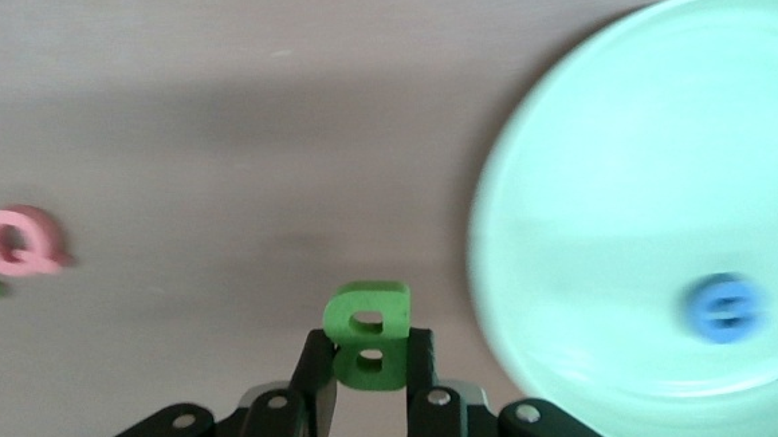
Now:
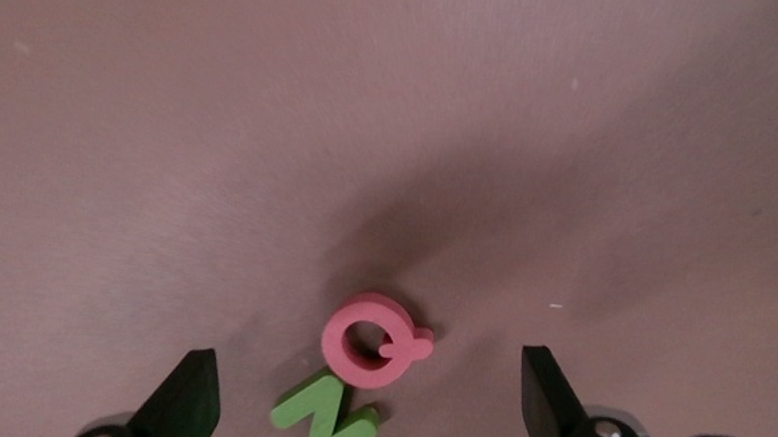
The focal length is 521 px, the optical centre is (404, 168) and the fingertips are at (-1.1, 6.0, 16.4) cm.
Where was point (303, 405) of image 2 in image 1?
out of view
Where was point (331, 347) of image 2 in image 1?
out of view
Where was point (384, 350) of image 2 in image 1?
[19, 253]
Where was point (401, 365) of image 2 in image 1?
[29, 269]
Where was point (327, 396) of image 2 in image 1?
out of view
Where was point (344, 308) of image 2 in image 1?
[4, 211]
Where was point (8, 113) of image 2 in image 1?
out of view
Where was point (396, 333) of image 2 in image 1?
[36, 246]
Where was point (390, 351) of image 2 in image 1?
[23, 256]
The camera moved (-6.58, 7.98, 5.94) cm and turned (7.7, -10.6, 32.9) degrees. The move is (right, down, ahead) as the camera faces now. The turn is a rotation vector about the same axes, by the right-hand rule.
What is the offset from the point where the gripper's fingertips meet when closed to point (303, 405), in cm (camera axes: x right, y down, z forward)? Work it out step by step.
Match in image 1: out of view, so can't triangulate
Depth ≈ 18.8 cm
Right of the camera = (x - centre x) * depth / focal length = (303 - 404) * 18.8 / 521 = -3.6 cm
Down from the camera = (y - centre y) * depth / focal length = (405 - 168) * 18.8 / 521 = 8.6 cm
From the fingertips = (right, down, depth) - fingertips = (-3.6, 8.6, 18.8) - (-1.1, 6.0, 16.4) = (-2.5, 2.6, 2.4) cm
If I closed now, would that point be between the fingertips? no
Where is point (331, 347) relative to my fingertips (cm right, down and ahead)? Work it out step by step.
Match in image 1: out of view, so can't triangulate
Depth ≈ 18.3 cm
Right of the camera = (x - centre x) * depth / focal length = (331 - 404) * 18.3 / 521 = -2.6 cm
Down from the camera = (y - centre y) * depth / focal length = (347 - 168) * 18.3 / 521 = 6.3 cm
From the fingertips = (right, down, depth) - fingertips = (-2.6, 6.3, 18.3) - (-1.1, 6.0, 16.4) = (-1.5, 0.3, 1.9) cm
If I closed now, would that point be between the fingertips? no
